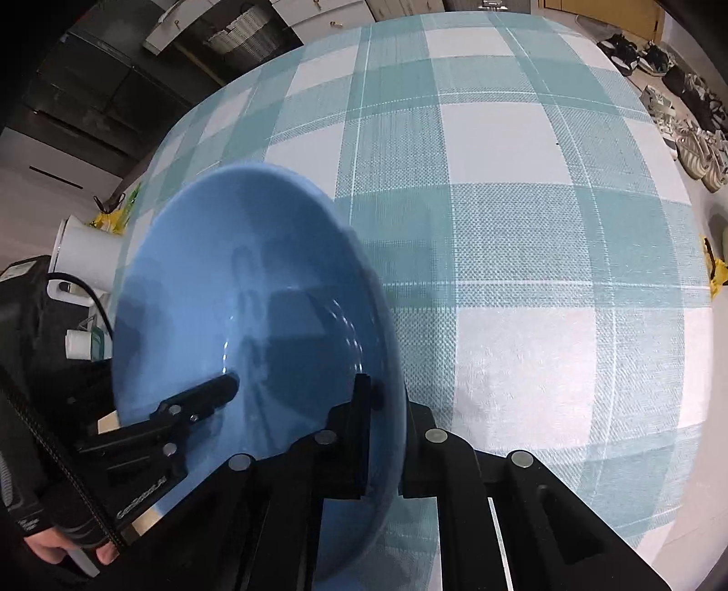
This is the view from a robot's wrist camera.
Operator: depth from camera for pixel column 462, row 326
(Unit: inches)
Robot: Estimated at 5.8 in.
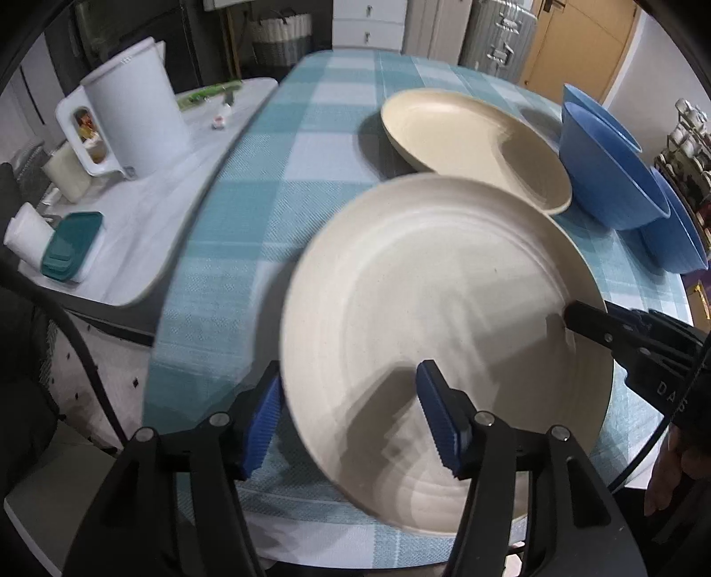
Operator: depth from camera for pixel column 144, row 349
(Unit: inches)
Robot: Estimated at 21.3 in.
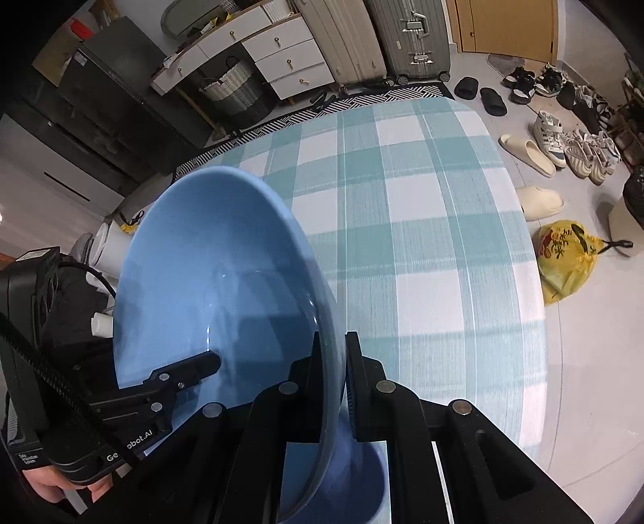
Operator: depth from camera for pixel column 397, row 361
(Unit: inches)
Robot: Estimated at 10.3 in.
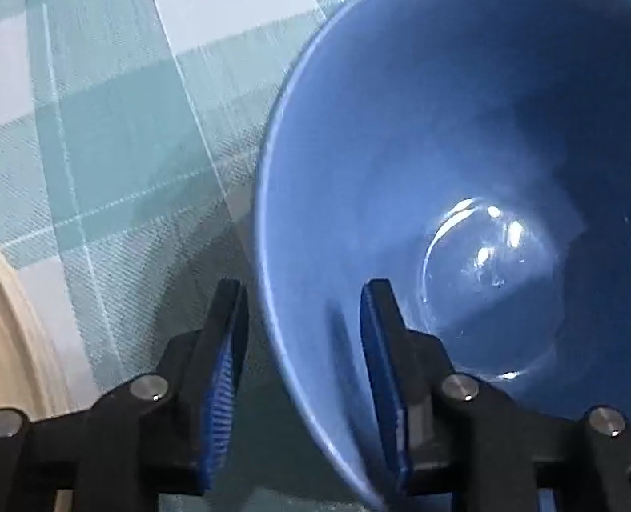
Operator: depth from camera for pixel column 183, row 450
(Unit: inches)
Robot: Estimated at 2.8 in.
